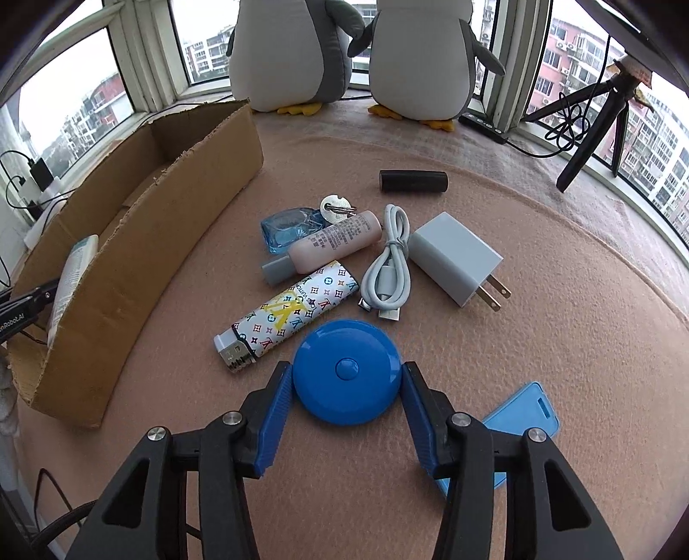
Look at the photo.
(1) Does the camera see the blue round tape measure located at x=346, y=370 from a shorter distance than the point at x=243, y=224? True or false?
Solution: true
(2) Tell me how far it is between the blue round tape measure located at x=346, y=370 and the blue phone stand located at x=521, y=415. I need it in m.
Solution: roughly 0.096 m
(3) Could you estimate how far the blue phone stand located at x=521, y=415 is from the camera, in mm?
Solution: roughly 106 mm
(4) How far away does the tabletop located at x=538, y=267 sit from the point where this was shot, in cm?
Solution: roughly 15.4 cm
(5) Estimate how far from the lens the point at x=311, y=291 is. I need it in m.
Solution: roughly 0.137 m
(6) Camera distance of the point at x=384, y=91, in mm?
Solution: roughly 235 mm
